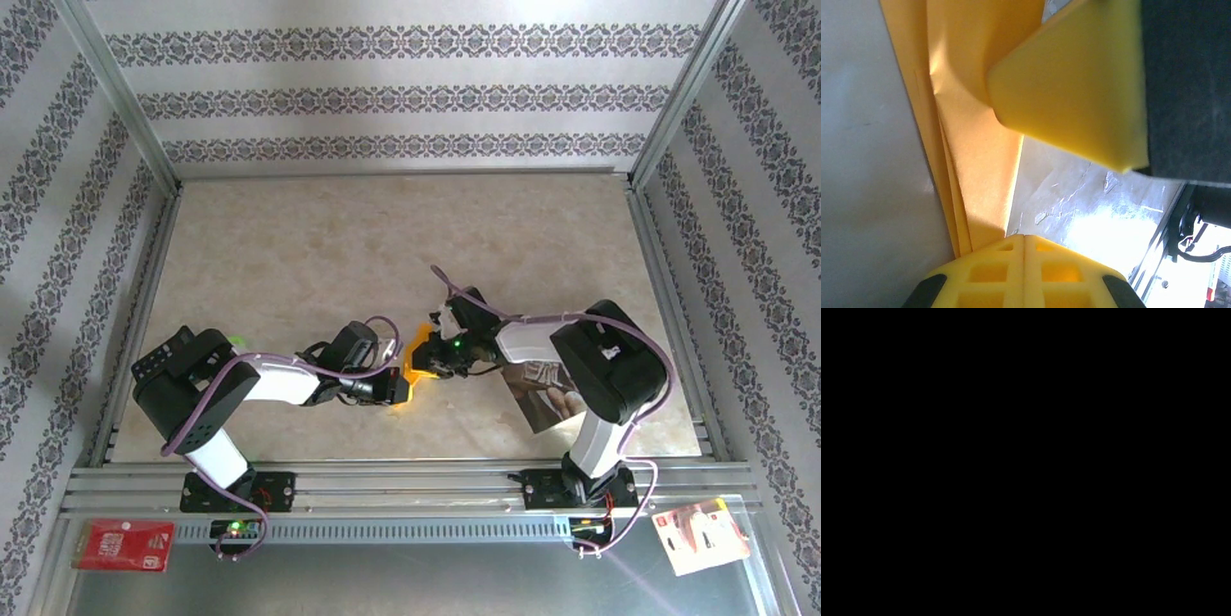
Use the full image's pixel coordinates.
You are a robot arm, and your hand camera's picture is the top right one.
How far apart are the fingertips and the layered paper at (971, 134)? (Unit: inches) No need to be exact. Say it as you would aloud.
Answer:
two inches
